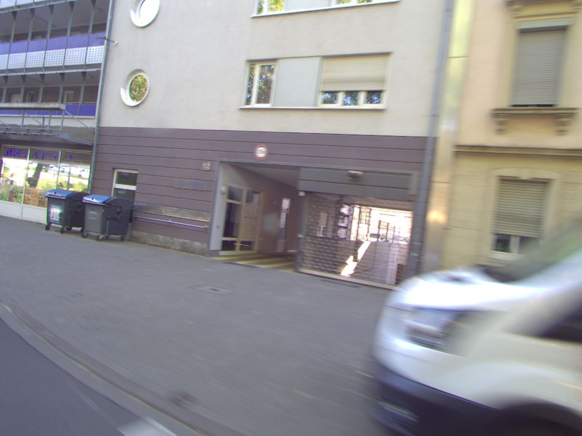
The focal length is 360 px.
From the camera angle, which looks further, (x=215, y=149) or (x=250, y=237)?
(x=250, y=237)

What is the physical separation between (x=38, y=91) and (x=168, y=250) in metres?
13.0

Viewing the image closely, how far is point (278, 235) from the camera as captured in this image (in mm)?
15462

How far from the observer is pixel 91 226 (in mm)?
12146

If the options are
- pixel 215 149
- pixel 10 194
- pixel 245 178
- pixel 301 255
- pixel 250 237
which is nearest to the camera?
pixel 301 255

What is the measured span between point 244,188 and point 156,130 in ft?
11.3

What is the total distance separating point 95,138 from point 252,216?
6.37 meters

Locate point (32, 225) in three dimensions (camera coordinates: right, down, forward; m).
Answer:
(-10.01, 0.29, 14.61)

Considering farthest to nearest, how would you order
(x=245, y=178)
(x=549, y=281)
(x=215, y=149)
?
(x=245, y=178)
(x=215, y=149)
(x=549, y=281)

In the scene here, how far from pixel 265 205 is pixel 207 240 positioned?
11.2ft

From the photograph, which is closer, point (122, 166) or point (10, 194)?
point (122, 166)

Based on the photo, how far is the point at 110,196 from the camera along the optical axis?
44.2ft

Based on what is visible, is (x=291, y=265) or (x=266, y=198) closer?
(x=291, y=265)

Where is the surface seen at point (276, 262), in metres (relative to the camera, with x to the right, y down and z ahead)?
(-0.49, 1.48, 12.20)

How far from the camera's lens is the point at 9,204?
16.2 m

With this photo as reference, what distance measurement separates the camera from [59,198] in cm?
1279

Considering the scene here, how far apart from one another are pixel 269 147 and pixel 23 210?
38.7ft

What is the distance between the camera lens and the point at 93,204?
1193 cm

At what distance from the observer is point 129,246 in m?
11.9

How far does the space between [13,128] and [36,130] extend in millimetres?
1625

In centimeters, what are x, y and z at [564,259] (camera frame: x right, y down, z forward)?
(174, 25, 217)

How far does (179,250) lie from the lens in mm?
11887

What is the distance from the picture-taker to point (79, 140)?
1342cm
